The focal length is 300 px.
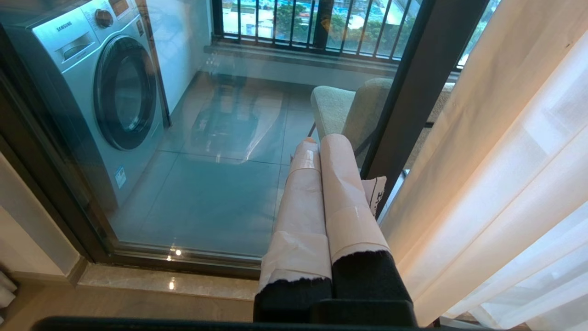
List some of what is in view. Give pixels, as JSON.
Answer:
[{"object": "sheer curtain", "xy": [505, 161]}, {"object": "marble threshold", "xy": [161, 282]}]

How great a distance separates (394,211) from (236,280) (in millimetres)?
707

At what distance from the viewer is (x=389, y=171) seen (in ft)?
3.471

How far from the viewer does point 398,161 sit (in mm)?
1035

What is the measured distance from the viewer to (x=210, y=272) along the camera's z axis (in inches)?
46.43

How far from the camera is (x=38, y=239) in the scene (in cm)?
88.4

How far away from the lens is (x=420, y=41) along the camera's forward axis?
804mm

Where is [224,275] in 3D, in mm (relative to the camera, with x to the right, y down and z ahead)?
(-281, 443, 1193)

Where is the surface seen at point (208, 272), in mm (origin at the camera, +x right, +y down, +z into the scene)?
(-344, 430, 1180)

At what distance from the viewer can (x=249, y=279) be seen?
119.2cm

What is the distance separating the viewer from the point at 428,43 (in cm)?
80.5

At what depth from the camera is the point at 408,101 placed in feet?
2.979
